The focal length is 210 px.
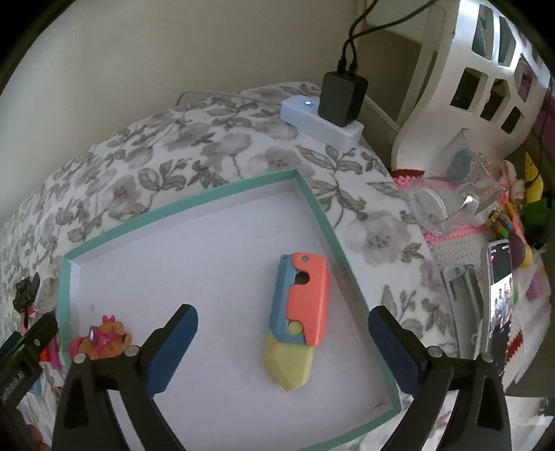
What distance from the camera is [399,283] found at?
177mm

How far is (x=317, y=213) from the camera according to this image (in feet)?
0.600

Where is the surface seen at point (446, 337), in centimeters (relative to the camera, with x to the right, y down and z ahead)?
(16.6, 9.3, 15.2)

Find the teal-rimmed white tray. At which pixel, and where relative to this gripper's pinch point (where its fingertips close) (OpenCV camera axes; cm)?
(194,204), offset (-8.2, -7.4, 5.8)

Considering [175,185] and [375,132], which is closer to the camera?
[175,185]

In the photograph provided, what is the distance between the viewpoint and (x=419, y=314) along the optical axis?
0.537 feet

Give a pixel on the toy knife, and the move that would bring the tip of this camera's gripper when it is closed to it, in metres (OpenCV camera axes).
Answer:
(297, 315), offset (0.010, 0.013, 0.016)

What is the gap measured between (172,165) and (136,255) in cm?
12.6

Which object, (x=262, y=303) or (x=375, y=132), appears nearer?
(x=262, y=303)

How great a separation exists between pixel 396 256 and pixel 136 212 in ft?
0.953

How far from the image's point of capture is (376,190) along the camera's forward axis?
0.733 ft

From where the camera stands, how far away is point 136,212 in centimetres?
20.9

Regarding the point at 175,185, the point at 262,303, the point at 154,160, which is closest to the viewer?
the point at 262,303

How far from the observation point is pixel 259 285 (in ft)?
0.573

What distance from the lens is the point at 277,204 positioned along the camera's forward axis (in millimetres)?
208

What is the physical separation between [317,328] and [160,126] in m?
0.381

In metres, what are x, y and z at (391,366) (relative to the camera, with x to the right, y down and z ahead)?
(0.049, 0.054, 0.075)

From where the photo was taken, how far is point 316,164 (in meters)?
0.237

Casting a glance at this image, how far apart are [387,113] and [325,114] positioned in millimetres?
156
